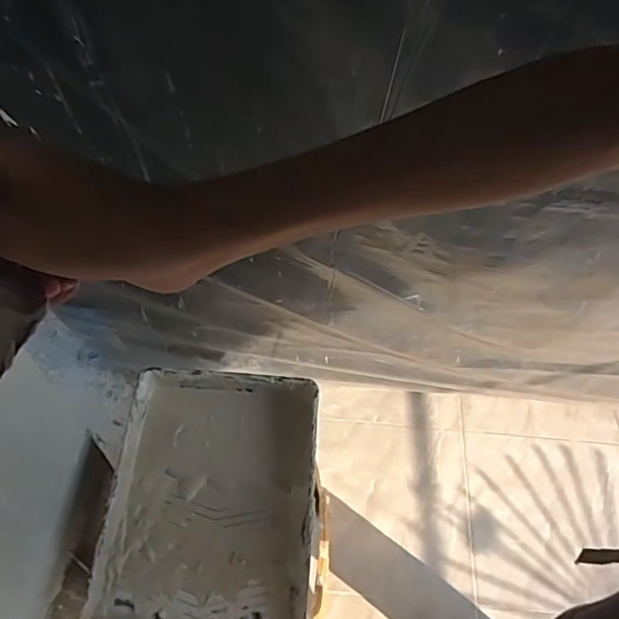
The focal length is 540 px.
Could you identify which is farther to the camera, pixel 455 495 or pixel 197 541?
pixel 455 495

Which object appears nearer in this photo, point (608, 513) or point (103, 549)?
point (103, 549)

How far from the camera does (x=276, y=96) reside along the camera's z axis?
545 millimetres

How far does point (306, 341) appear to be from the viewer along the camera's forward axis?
3.649 ft

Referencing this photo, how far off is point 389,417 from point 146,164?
2.905ft

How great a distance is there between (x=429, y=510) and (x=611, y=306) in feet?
2.011

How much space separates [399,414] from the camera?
4.316 feet

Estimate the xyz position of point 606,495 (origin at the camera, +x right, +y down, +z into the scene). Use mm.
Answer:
(686, 430, 1219)

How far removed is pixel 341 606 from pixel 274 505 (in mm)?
473

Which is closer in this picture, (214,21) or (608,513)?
(214,21)

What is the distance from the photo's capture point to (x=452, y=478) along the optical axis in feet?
4.013

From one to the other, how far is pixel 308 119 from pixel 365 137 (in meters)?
0.318

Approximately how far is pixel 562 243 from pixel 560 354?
16.46 inches

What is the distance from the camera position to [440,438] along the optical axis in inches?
50.60

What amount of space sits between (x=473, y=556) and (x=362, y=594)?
252mm

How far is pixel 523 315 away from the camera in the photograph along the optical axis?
89.0 cm

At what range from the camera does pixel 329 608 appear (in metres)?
1.069

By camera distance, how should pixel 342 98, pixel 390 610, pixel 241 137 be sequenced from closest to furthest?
pixel 342 98
pixel 241 137
pixel 390 610

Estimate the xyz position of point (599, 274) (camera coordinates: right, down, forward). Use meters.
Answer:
(0.399, -0.048, 0.742)

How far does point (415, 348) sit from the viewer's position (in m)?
1.078

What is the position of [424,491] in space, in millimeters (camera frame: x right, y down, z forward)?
(263, 415, 1206)

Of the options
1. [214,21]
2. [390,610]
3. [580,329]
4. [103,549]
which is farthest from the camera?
[390,610]

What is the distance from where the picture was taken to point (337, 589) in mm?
1090
